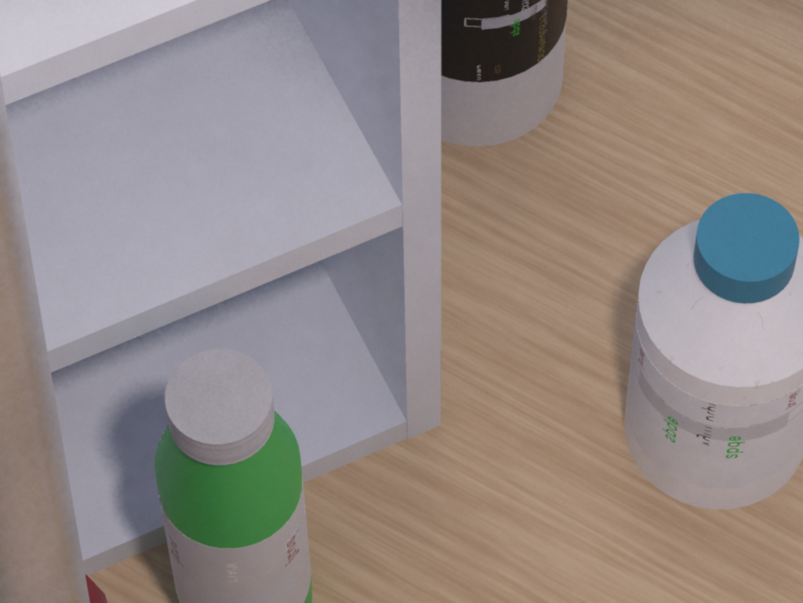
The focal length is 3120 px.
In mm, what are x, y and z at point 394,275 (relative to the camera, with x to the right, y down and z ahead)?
(-2, -8, 932)

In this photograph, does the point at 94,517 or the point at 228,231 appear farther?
the point at 94,517

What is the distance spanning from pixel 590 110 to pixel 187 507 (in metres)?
0.254

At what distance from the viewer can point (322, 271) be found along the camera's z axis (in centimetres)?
103.0

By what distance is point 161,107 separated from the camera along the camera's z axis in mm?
901

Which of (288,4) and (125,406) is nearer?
(288,4)

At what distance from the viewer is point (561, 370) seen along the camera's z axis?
102.4 centimetres

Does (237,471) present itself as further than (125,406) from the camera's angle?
No

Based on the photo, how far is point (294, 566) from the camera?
0.938 m

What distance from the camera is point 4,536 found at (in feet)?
2.059

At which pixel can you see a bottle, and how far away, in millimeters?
[720, 357], 922 millimeters

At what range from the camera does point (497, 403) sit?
101.8cm

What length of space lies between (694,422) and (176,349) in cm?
17.7

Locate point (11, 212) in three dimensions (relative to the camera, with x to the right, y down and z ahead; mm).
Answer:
(-69, -16, 549)

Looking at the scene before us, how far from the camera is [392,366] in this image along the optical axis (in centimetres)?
98.8

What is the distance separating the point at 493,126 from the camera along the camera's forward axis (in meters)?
1.056

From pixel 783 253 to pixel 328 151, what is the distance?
0.135 meters

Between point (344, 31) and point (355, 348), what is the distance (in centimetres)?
17.4
